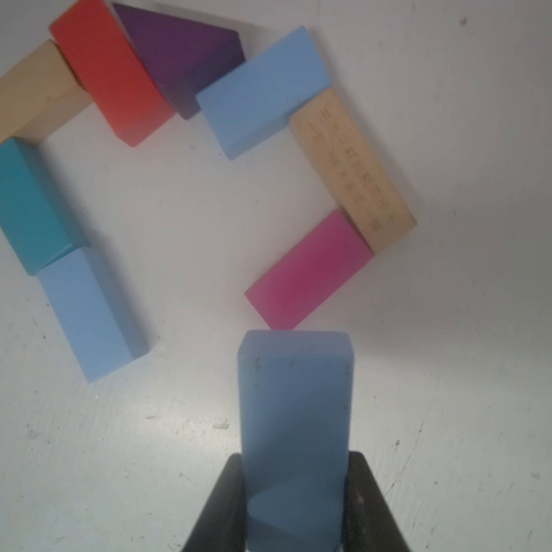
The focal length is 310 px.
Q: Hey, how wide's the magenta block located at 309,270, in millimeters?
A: Close to 27 millimeters.
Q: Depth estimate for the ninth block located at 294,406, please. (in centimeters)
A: I'd say 7.3 centimeters.
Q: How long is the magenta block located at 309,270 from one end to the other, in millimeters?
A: It measures roughly 57 millimeters.
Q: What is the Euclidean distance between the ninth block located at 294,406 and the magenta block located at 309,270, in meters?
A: Estimated: 0.079 meters.
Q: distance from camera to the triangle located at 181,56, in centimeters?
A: 13.3 centimeters or so.
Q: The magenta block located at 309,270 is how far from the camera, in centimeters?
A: It's roughly 14.3 centimeters from the lens.
